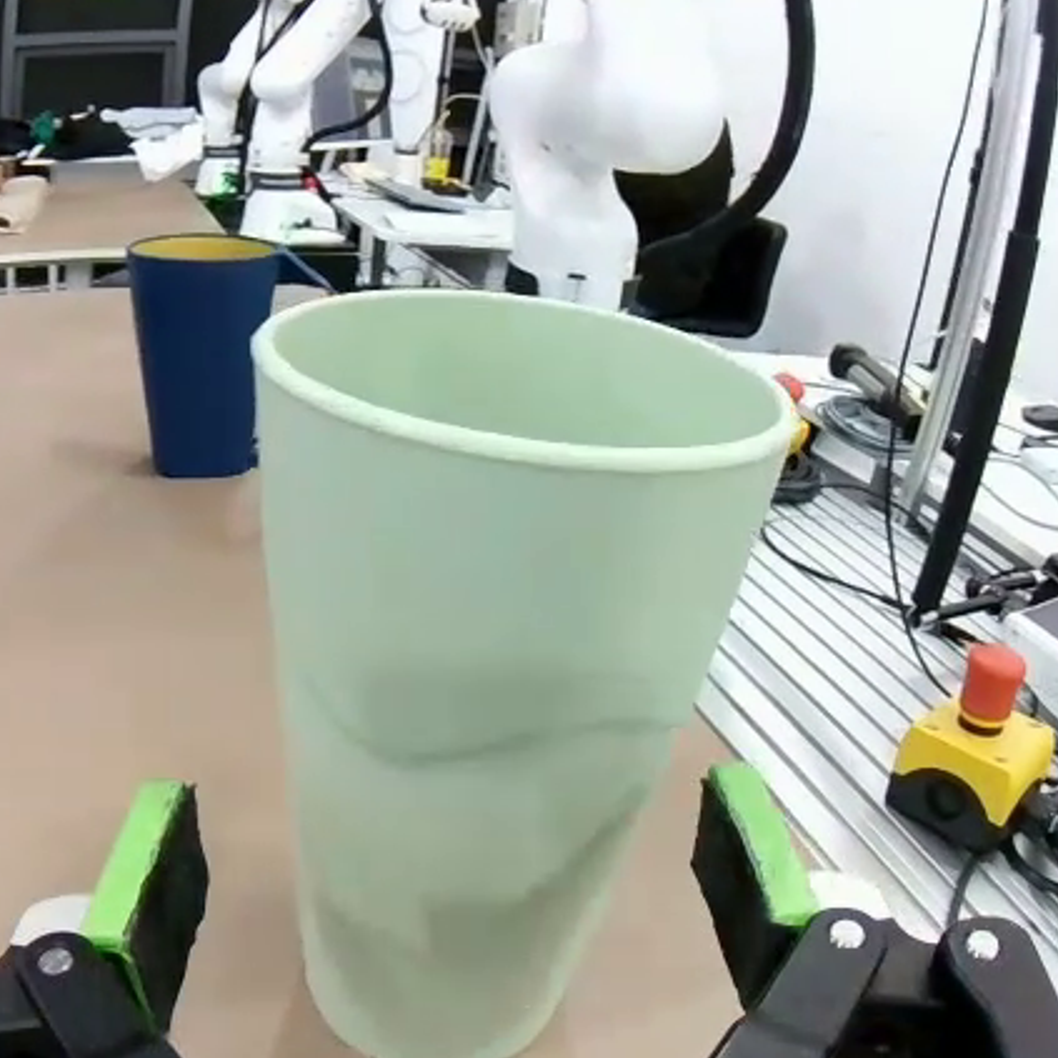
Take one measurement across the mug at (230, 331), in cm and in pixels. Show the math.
Actual size ≈ 12.4 cm
Opposite edges: (230, 238), (230, 476)
Size in the image = 476 − 238 = 238 px
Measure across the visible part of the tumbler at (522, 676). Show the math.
Actual size ≈ 7.0 cm
Opposite edges: (277, 690), (709, 667)
Size in the image = √((709 − 277)² + (690 − 667)²) = 433 px
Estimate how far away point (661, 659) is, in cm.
12.7
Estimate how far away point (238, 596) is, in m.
0.358
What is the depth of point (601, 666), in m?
0.122
